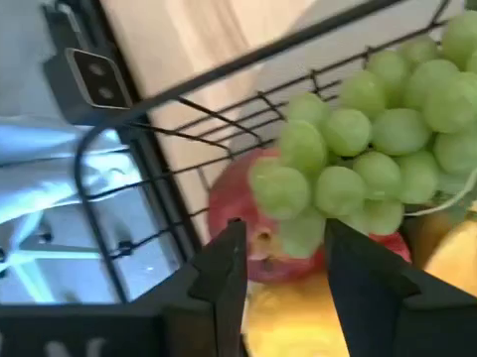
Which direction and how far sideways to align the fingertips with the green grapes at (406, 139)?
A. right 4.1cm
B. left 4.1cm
A
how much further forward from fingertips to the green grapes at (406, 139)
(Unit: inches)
0.5in
